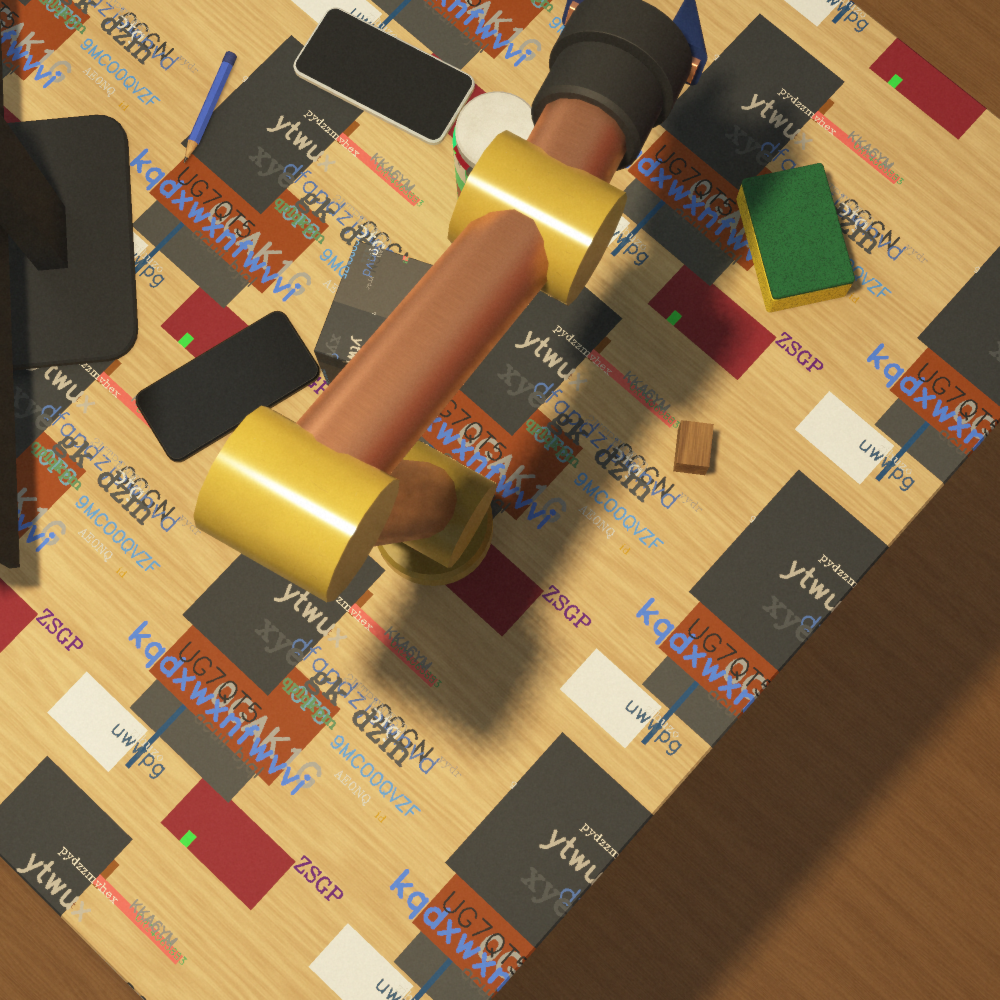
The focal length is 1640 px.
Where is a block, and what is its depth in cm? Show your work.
Pixel: (693, 447)
Endpoints: (690, 473), (696, 422)
Span in the image = sqrt((696 - 690)^2 + (473 - 422)^2) = 51 px
Actual span ≈ 4.1 cm
Depth = focal length * actual span / span in the image = 1640 * 4.1 / 51 = 131.8 cm
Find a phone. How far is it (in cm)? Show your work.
Pixel: (227, 386)
Endpoints: (152, 431), (302, 341)
Span in the image = sqrt((302 - 152)^2 + (431 - 341)^2) = 175 px
Actual span ≈ 14.4 cm
Depth = focal length * actual span / span in the image = 1640 * 14.4 / 175 = 134.9 cm
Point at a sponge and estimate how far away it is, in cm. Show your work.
Pixel: (795, 237)
Endpoints: (778, 172), (812, 302)
Span in the image = sqrt((812 - 778)^2 + (302 - 172)^2) = 134 px
Actual span ≈ 11.1 cm
Depth = focal length * actual span / span in the image = 1640 * 11.1 / 134 = 135.9 cm
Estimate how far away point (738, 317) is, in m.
1.370
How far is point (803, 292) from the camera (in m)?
1.334
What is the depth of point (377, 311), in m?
1.203
